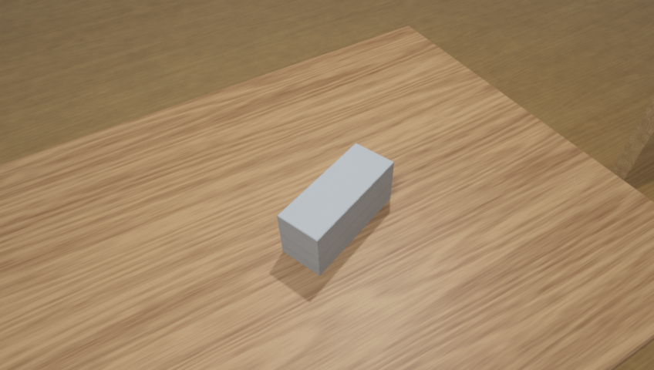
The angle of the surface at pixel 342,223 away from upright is 0 deg.
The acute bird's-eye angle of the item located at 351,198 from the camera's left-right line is 52 deg.
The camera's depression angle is 47 deg.
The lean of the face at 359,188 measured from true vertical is 90 deg.
